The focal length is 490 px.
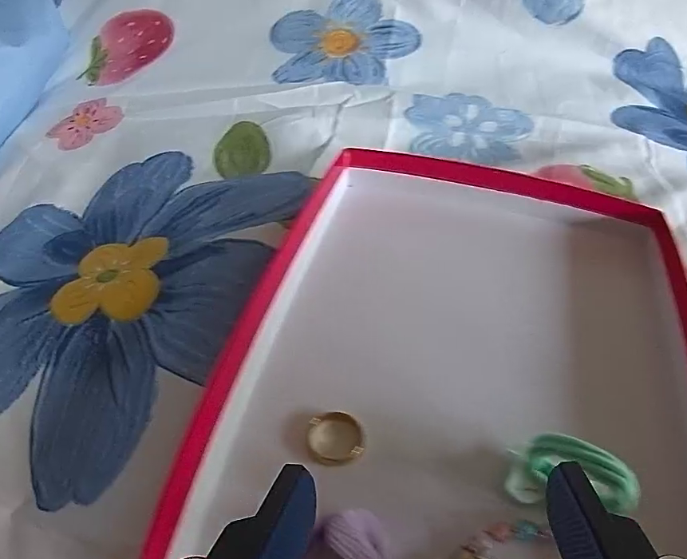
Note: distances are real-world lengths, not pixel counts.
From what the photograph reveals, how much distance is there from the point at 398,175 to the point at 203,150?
17.6cm

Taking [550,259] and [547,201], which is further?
[547,201]

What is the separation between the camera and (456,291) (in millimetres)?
252

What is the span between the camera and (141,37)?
1.558 ft

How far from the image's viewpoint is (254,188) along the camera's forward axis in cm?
33.8

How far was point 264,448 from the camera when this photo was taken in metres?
0.190

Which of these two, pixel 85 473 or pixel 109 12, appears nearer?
pixel 85 473

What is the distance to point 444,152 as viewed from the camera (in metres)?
0.390

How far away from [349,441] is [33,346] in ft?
0.648

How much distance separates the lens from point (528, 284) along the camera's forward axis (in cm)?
25.5

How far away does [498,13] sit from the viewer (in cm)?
44.1

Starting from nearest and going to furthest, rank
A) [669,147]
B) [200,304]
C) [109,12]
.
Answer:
[200,304], [669,147], [109,12]

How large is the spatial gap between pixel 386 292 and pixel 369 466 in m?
0.097

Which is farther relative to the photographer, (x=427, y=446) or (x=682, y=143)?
(x=682, y=143)

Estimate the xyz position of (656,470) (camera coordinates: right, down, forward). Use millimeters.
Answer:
(134, 81, 169)

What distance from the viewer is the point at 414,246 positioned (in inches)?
10.92

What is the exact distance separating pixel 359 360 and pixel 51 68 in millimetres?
527

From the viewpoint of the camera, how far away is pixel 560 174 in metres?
0.358

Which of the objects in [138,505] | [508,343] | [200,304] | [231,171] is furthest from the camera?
[231,171]

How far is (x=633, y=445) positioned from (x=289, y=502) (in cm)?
16.3

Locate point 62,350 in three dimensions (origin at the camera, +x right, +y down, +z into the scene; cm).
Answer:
(-16.1, 3.4, 24.5)

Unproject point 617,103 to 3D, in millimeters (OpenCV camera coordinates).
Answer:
(281, -199, 444)

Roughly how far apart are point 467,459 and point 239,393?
9.9cm
